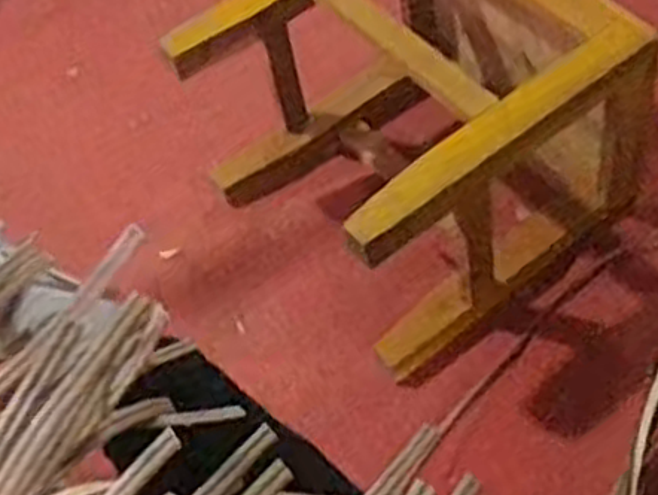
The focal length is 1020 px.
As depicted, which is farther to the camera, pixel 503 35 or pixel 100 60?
pixel 100 60

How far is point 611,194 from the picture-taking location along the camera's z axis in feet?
2.865

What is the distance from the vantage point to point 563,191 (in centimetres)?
88.7

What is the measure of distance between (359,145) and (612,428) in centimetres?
35.4

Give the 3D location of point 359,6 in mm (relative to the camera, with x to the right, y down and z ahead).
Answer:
(24, -184, 780)

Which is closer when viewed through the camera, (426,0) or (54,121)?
(426,0)

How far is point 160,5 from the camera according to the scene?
1144 millimetres

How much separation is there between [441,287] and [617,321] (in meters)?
0.149

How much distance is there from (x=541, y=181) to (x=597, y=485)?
10.62 inches

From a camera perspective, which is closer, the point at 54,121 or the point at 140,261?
the point at 140,261

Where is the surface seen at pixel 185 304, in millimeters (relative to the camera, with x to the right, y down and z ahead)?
(-124, 49, 888)

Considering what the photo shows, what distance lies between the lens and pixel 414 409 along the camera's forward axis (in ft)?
2.639

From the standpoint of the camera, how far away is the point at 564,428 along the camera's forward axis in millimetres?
793

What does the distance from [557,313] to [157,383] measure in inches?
13.41

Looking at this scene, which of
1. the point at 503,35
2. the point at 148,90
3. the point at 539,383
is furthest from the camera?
the point at 148,90

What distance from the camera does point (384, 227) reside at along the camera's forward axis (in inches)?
26.18

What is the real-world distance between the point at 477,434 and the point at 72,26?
2.205 ft

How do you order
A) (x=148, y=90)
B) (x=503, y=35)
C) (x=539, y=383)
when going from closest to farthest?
(x=539, y=383) → (x=503, y=35) → (x=148, y=90)

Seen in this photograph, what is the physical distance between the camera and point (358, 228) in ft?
2.202

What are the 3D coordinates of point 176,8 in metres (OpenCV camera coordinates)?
(-0.169, -0.265, 1.134)

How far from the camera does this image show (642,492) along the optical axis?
0.738 m

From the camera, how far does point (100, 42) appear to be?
1.132 metres

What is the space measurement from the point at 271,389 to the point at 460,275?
0.183m
